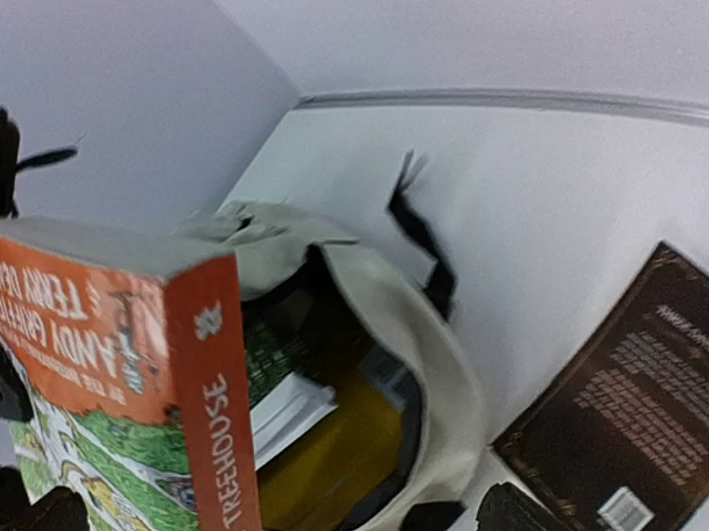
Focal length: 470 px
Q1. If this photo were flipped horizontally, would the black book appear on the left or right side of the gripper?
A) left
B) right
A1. A)

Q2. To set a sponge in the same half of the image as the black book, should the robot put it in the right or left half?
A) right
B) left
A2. A)

